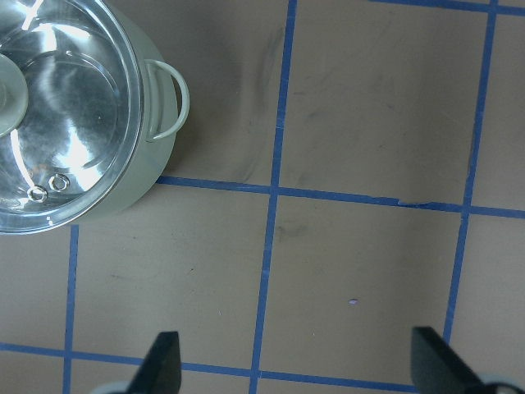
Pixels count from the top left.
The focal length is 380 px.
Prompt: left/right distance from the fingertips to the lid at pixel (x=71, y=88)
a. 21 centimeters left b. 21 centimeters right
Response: a

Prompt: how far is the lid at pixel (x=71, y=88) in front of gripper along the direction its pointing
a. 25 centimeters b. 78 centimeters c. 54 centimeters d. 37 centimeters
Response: a

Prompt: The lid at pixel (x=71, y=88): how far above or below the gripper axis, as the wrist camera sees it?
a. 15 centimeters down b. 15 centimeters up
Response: b

